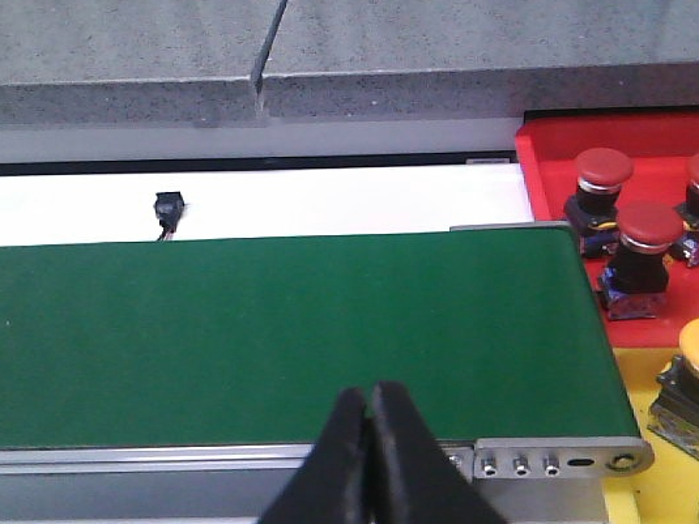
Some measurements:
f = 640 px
Checking the yellow tray against the grey speckled slab at (382,39), the farther from the camera turns out to be the grey speckled slab.
The small red button at (601,165) is roughly 3.5 cm across.
The camera sees the small red button at (601,165) at a depth of 43.3 cm.
